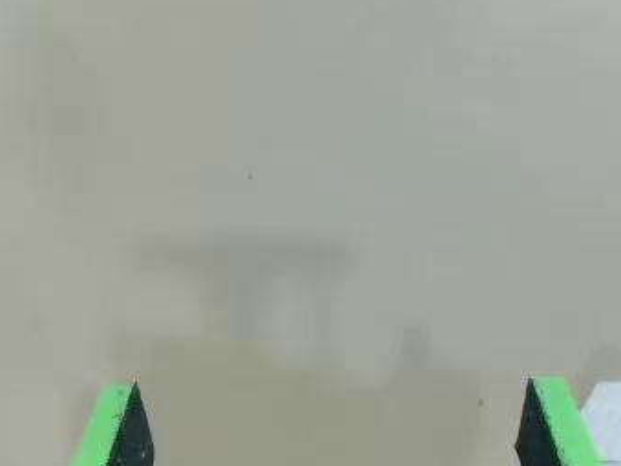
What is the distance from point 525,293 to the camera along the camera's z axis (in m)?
0.262

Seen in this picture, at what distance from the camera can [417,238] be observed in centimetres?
25.8

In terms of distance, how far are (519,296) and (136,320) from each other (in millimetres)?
152

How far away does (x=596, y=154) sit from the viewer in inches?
10.72

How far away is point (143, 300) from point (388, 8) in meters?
0.154

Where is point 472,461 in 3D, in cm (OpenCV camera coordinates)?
(6.4, 9.3, 25.2)

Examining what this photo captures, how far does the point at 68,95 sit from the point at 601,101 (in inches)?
8.99

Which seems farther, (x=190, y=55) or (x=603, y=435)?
(x=190, y=55)

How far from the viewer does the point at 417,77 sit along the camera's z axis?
265 millimetres

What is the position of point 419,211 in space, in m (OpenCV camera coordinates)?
(0.043, -0.009, 0.260)

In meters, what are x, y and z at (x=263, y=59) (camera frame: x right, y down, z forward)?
(-0.019, -0.069, 0.258)

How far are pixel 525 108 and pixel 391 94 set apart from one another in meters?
0.059

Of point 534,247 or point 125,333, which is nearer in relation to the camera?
point 125,333

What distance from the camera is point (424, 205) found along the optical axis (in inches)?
10.24

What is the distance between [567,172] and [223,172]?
0.144 metres

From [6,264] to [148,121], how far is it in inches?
3.09

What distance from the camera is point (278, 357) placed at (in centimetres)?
24.8

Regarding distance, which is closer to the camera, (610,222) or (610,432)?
(610,432)

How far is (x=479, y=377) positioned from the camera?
0.256 meters

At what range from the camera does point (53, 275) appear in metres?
0.240

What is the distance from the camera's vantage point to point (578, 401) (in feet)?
0.855
